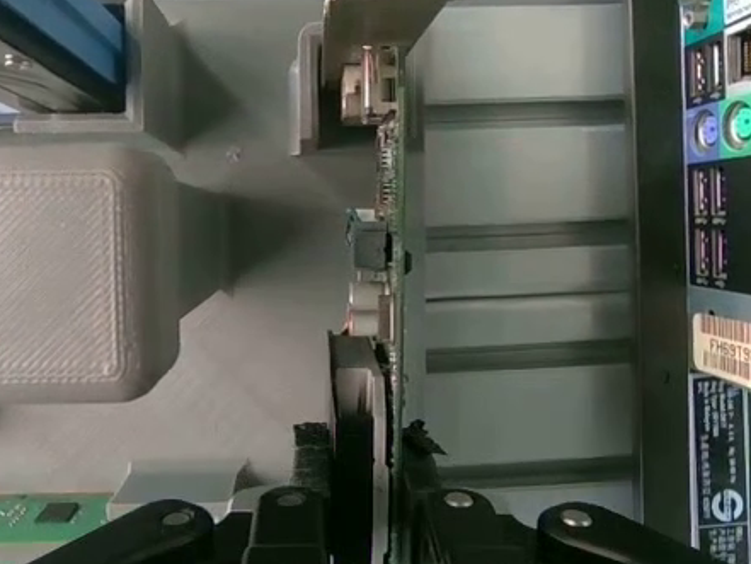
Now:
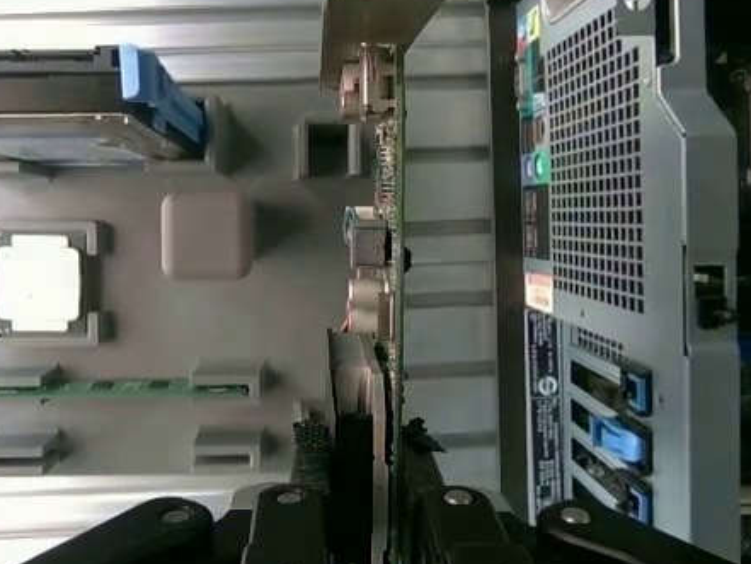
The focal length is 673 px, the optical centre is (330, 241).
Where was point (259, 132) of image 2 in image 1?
[234, 73]
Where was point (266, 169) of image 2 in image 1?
[244, 137]
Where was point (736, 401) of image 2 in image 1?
out of view
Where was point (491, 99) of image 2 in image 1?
[632, 14]
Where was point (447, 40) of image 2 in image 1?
out of view
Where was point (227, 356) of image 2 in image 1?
[179, 455]
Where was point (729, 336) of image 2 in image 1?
out of view
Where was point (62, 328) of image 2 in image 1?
out of view
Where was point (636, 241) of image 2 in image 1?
out of view
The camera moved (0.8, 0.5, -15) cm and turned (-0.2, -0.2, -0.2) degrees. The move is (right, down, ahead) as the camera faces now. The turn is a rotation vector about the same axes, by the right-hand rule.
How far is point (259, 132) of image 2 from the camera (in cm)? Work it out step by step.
In image 1: (234, 73)
Lens distortion: small
Corrected for the turn = (234, 73) rotated by (0.2, 0.2, 0.2) degrees = (237, 70)
Disparity in y = 70 − 132 = -62 px
Pixels from centre = 70 − 241 = -171 px
Depth = (focal length × move down − pixels from centre × move ahead) / disparity = (673 × 0.5 − (-171) × (-15)) / (-62) = (336.5 − 2565) / (-62) = -2228.5 / (-62) = 35.9 cm
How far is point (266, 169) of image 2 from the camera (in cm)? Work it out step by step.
In image 1: (244, 137)
Lens distortion: small
Corrected for the turn = (244, 137) rotated by (0.2, 0.2, 0.2) degrees = (247, 134)
Disparity in y = 134 − 169 = -35 px
Pixels from centre = 134 − 241 = -107 px
Depth = (focal length × move down − pixels from centre × move ahead) / disparity = (673 × 0.5 − (-107) × (-15)) / (-35) = (336.5 − 1605) / (-35) = -1268.5 / (-35) = 36.2 cm
